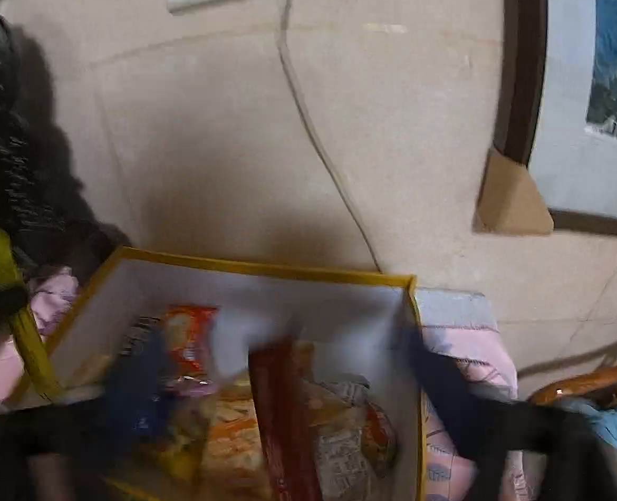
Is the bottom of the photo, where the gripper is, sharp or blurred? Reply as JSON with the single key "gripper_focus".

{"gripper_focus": "blurred"}

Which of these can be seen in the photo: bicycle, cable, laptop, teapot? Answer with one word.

Cable

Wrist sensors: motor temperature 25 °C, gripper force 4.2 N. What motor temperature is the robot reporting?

The motor temperature is 25 °C.

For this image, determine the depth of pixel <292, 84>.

Approx. 29.1cm.

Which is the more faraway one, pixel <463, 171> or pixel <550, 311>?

Pixel <550, 311>.

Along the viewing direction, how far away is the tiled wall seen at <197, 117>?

Approx. 32.7cm.

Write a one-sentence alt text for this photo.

A blurred gripper reaches over an open white box with yellow edges that holds packaged snacks.

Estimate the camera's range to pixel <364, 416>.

Approx. 25.7cm.

